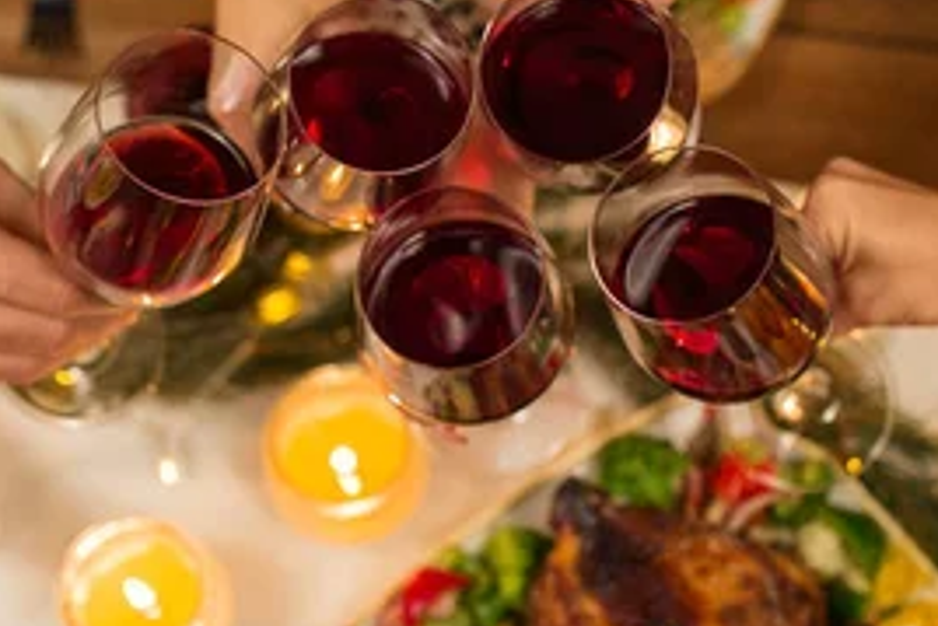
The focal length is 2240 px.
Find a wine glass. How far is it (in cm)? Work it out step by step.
Pixel: (155, 197)
Edges: (71, 417), (215, 36)
Span in pixels = sqrt((215 - 71)^2 + (417 - 36)^2) = 407 px
True span: about 18.0 cm
Distance from the camera = focal length * true span / span in pixels = 2240 * 18.0 / 407 = 99.1 cm
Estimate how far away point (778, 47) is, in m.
1.253
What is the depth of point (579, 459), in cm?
111.6
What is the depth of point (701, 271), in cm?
98.4
